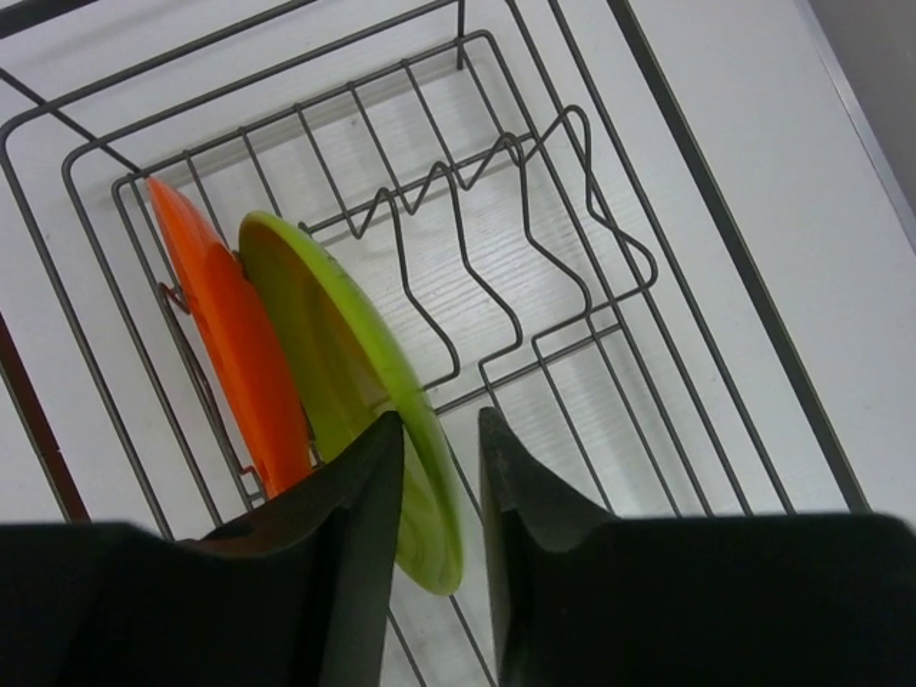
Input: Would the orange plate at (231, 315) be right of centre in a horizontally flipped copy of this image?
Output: yes
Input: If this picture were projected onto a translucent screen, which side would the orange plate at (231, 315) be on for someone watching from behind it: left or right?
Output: right
